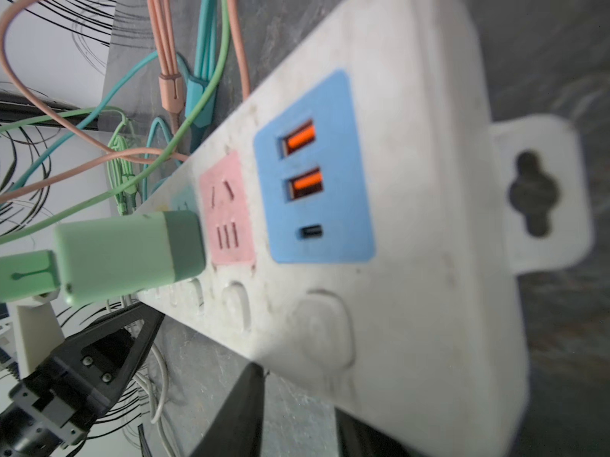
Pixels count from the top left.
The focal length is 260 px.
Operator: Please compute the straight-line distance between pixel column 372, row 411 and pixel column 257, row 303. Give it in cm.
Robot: 4.1
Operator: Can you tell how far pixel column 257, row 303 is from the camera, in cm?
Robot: 7.9
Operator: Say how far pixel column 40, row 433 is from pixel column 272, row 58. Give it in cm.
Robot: 33.0
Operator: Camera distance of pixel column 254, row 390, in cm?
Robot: 7.7
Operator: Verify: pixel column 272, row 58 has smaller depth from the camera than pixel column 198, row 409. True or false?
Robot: True
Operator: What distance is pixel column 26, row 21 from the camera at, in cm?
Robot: 37.2
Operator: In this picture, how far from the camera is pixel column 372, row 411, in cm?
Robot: 5.2
